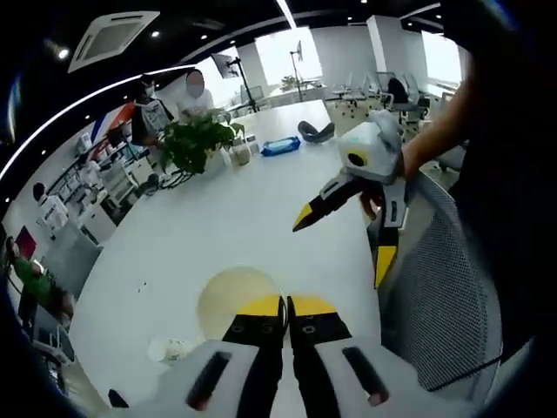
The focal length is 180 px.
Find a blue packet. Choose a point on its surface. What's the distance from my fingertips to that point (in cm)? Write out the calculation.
Where the fingertips would meet: pixel (279, 279), depth: about 12.4 cm
Blue packet: pixel (289, 144), depth: about 77.5 cm
Forward = object depth - fingertip depth = 77.5 - 12.4 = 65.1 cm
Right of the fingertips: about 3.1 cm
Down from the fingertips: about -33.3 cm
Straight-line distance = sqrt(forward^2 + right^2 + down^2) = sqrt(65.1^2 + 3.1^2 + (-33.3)^2) = 73.2 cm
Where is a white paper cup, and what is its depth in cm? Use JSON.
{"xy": [169, 347], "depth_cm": 19.4}
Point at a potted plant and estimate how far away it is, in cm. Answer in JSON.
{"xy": [192, 143], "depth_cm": 61.5}
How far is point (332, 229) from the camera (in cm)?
41.1
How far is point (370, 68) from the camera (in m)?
3.553
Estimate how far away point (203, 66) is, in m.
4.108
